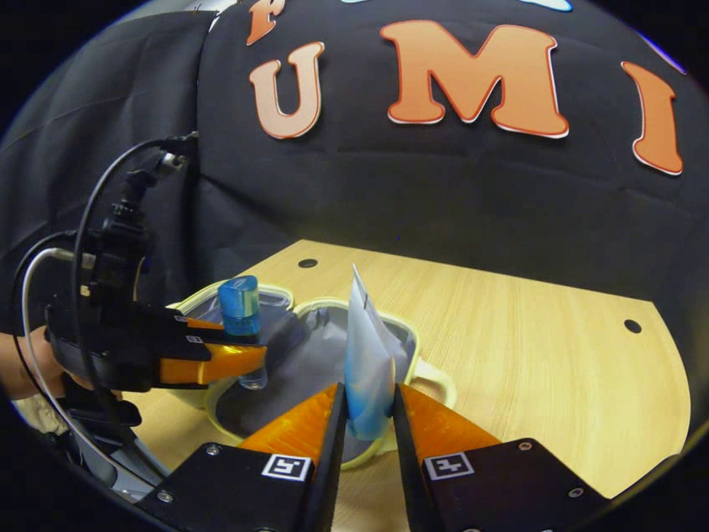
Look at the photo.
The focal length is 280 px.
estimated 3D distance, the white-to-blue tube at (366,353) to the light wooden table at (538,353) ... 41.4 centimetres
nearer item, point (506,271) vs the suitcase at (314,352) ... The suitcase at (314,352)
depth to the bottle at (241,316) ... 21.8 centimetres
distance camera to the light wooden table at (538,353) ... 36.1 centimetres
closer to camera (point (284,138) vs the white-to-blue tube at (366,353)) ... The white-to-blue tube at (366,353)
